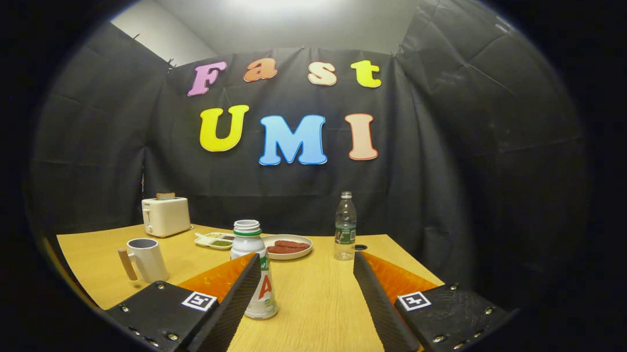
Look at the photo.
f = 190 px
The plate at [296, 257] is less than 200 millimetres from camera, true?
no
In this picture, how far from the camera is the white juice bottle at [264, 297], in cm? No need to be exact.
roughly 22 centimetres
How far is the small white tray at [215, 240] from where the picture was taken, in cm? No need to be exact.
roughly 57 centimetres
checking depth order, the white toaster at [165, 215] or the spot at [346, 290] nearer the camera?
the spot at [346, 290]
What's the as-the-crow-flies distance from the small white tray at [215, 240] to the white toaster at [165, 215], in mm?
roughly 270 millimetres
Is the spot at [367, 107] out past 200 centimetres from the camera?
no
